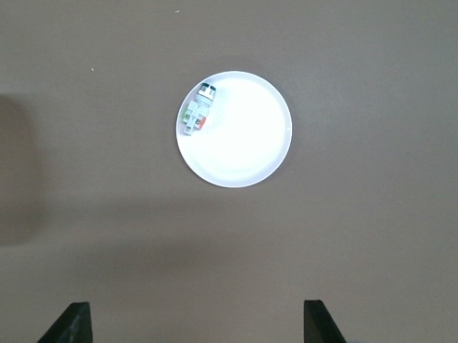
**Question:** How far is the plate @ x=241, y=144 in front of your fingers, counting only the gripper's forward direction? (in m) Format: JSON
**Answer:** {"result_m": 0.438}

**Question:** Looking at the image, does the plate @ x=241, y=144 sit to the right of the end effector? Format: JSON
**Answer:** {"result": true}

